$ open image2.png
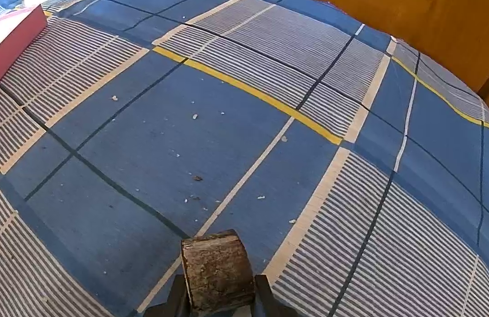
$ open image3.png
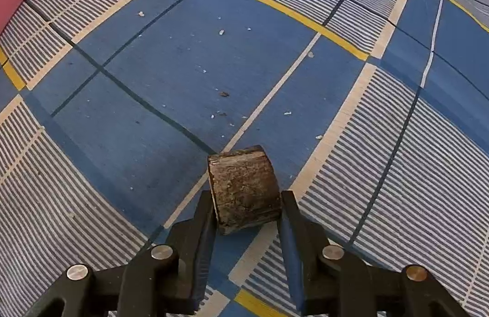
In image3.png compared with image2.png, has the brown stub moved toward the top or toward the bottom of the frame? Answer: toward the top
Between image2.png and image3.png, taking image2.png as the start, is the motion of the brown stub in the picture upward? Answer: yes
